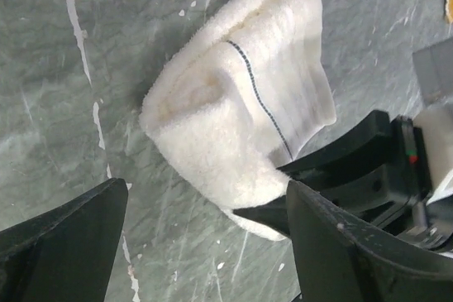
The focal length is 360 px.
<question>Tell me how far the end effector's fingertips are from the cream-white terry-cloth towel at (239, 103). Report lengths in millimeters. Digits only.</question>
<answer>95</answer>
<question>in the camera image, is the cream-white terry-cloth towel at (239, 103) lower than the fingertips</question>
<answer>no</answer>
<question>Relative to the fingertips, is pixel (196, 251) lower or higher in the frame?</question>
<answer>lower</answer>
